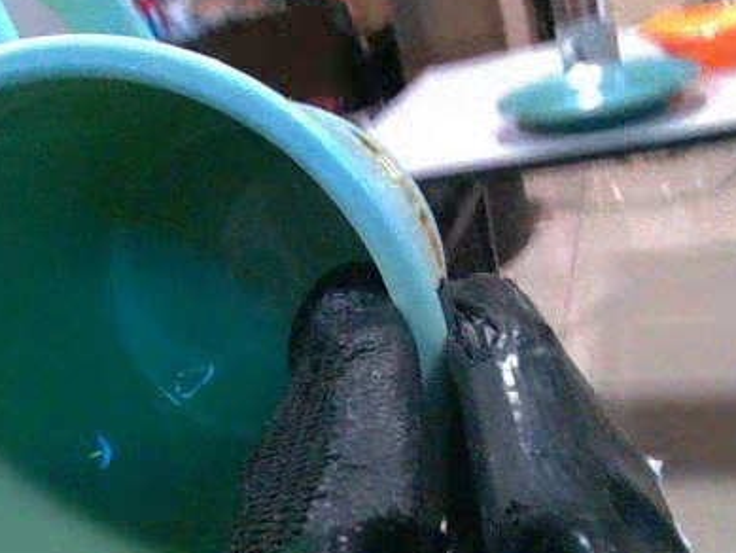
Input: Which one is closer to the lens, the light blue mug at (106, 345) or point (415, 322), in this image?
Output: point (415, 322)
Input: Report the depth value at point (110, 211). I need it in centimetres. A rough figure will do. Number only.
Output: 14
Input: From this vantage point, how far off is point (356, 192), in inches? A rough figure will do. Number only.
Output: 3
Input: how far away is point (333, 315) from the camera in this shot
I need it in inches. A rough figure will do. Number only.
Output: 3
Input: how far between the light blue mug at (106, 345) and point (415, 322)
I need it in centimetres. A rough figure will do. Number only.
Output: 9
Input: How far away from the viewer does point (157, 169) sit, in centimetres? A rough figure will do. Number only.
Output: 14
